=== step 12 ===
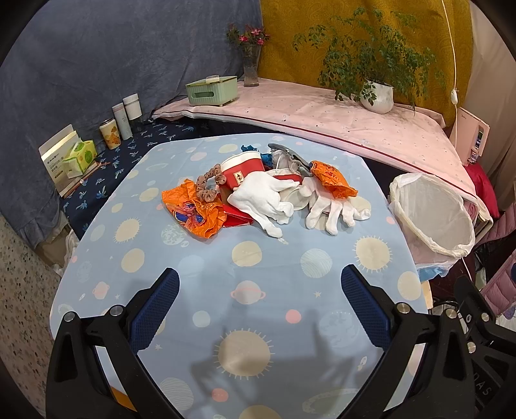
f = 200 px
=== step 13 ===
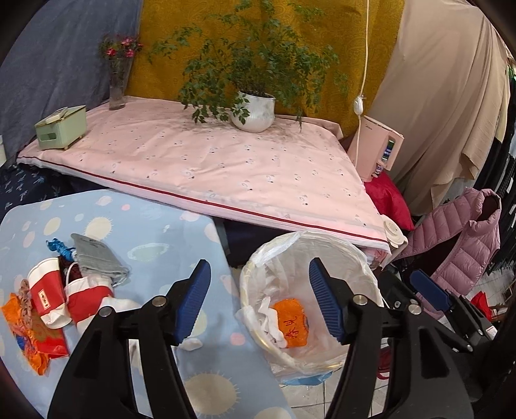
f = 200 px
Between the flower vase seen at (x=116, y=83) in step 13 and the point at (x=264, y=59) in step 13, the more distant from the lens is the flower vase seen at (x=116, y=83) in step 13.
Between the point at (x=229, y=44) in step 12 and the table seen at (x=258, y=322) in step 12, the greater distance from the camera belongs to the point at (x=229, y=44) in step 12.
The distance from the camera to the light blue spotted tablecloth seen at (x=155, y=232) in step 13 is 31.8 cm.
